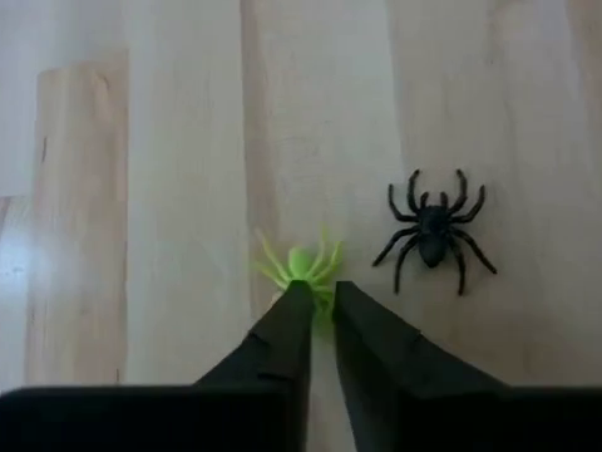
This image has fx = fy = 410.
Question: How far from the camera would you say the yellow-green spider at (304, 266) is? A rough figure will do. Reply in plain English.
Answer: It's 4 inches away.

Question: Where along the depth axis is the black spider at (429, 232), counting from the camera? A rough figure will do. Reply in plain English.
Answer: 4 inches, roughly.

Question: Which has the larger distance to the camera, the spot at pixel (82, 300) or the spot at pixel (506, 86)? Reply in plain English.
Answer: The spot at pixel (82, 300) is the farther one.

